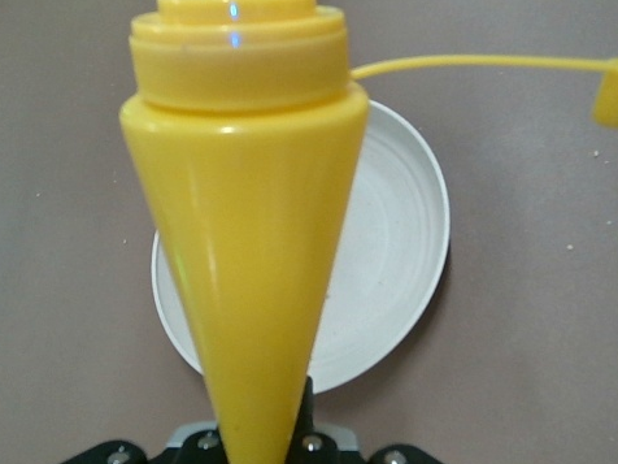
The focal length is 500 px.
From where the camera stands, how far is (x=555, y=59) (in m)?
0.311

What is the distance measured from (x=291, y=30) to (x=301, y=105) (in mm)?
13

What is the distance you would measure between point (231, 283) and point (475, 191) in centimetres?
24.1

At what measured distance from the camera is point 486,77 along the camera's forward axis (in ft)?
1.071

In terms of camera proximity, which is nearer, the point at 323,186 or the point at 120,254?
the point at 323,186

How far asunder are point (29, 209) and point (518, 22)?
1.394 ft

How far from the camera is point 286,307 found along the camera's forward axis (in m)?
0.097

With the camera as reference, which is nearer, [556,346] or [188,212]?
[188,212]

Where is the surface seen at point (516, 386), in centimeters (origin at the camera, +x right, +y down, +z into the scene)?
(10.7, 7.9, 25.9)

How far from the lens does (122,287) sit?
37.7 centimetres

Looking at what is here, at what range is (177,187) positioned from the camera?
8.9 centimetres

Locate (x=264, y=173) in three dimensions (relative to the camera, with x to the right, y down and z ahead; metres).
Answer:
(-0.008, -0.010, 0.087)

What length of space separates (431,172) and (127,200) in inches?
9.68

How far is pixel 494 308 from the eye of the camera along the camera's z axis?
0.276 m

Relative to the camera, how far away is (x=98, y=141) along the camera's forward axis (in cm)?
44.5

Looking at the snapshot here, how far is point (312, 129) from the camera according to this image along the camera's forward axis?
88 mm
